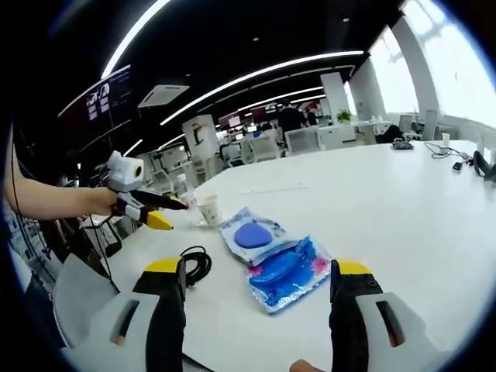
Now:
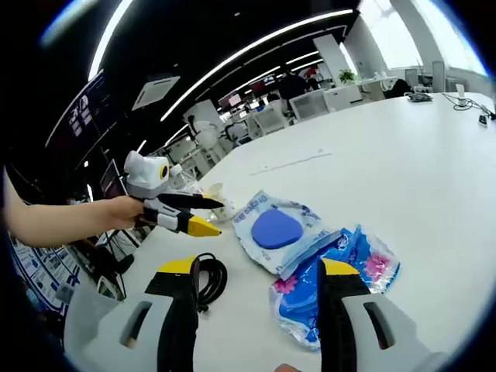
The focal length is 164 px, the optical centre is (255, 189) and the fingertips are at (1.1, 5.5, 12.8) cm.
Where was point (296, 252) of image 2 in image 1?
[265, 251]
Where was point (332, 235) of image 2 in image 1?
[291, 242]
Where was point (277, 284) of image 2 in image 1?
[249, 269]
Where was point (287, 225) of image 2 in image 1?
[262, 234]
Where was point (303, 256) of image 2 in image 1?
[269, 254]
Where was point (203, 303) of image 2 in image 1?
[191, 280]
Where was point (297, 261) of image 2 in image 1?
[264, 256]
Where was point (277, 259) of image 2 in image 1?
[251, 254]
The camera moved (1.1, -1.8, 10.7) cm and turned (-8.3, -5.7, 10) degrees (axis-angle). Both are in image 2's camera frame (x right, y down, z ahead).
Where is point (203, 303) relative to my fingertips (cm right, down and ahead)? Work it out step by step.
In image 1: (191, 280)
Lens distortion: too large to triangulate
Estimated depth ~ 19.9 cm
Right of the camera ~ -8.1 cm
Down from the camera ~ 17.7 cm
From the fingertips = (right, down, depth) - fingertips = (-8.1, 17.7, 19.9) - (1.1, 5.5, 12.8) = (-9.2, 12.2, 7.1) cm
Between the fingers? no
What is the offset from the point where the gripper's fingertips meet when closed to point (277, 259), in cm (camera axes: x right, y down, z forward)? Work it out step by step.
In image 1: (251, 254)
Lens distortion: small
With the camera's turn undone = (251, 254) rotated by (8.3, 5.7, -10) degrees = (276, 227)
Shift in y = 227 - 259 = -32 px
Pixels from centre = 227 - 189 = 38 px
Depth = (focal length * move down - pixels from centre * move ahead) / shift = (164 * (-1.8) - 38 * 10.7) / (-32) = (-295.2 - 406.6) / (-32) = -701.8 / (-32) = 21.9 cm
Right of the camera ~ 3.1 cm
Down from the camera ~ 10.0 cm
From the fingertips = (right, down, depth) - fingertips = (3.1, 10.0, 21.9) - (1.1, 5.5, 12.8) = (2.0, 4.5, 9.1) cm
Between the fingers? no
